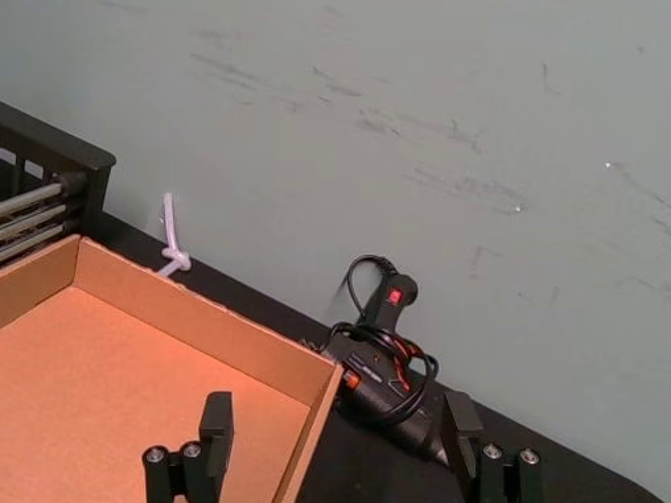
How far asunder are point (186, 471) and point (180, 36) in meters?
0.347

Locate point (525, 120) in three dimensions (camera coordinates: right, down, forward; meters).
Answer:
(0.127, -0.088, 0.351)

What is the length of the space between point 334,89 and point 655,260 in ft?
0.828

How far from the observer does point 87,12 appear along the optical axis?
16.22 inches

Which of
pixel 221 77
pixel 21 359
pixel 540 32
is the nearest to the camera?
pixel 21 359

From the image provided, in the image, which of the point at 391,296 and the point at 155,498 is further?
the point at 391,296

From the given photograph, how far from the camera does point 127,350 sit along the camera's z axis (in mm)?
325

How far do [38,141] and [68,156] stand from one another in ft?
0.076

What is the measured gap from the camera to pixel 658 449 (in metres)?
0.403

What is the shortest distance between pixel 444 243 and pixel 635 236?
12.8cm

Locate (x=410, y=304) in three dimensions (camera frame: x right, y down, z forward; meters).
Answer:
(0.056, 0.040, 0.398)

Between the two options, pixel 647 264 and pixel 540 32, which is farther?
pixel 647 264

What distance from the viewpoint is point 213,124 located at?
41.2cm

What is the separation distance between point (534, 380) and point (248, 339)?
22.9cm

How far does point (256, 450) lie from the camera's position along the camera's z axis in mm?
296

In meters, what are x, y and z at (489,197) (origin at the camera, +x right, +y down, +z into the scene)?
(0.110, -0.039, 0.374)

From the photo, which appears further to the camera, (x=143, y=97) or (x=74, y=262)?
(x=143, y=97)

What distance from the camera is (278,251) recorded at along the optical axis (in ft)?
1.424

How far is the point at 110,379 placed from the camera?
0.984 ft

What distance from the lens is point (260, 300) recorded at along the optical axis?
16.90 inches

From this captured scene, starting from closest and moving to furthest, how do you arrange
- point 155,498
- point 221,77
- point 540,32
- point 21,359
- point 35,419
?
1. point 155,498
2. point 35,419
3. point 21,359
4. point 540,32
5. point 221,77

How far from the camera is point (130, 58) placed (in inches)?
16.31

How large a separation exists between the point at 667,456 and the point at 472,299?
0.193 metres
